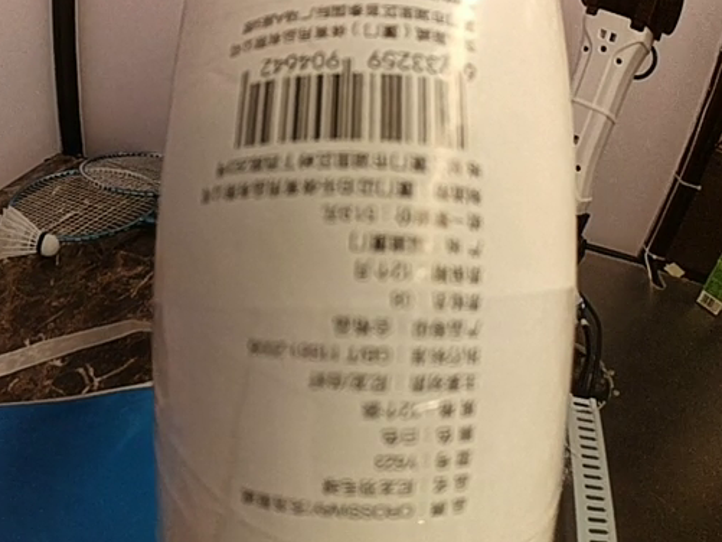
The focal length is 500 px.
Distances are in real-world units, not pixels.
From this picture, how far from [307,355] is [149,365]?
1.360 feet

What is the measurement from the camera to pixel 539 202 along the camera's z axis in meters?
0.050

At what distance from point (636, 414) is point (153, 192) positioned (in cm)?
66.3

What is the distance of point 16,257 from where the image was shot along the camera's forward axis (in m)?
0.490

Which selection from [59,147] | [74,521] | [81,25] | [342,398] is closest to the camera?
[342,398]

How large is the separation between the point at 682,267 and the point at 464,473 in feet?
2.782

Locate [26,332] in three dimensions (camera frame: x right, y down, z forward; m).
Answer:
(-0.326, 0.059, 0.405)

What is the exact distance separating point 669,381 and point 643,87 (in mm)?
399

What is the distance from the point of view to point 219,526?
0.149 feet

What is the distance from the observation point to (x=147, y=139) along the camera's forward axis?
0.784 metres

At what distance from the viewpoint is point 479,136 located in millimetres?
46

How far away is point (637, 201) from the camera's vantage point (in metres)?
0.681

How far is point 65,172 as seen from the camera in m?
0.668

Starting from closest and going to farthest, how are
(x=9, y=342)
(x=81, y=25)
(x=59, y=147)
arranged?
(x=9, y=342) < (x=81, y=25) < (x=59, y=147)

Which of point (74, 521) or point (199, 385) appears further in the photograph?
point (74, 521)

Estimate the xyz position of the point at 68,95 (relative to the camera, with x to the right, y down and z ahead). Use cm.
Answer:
(-51.4, -31.3, 73.2)

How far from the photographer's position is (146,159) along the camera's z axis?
0.745m

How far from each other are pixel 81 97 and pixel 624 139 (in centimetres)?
90.5

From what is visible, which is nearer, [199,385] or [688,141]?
[199,385]

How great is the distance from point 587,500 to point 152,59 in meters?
0.824

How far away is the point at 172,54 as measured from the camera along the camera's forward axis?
0.689 m

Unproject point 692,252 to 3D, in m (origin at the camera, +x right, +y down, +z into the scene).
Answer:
(0.549, -0.031, 0.693)

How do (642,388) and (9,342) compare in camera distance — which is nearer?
(9,342)
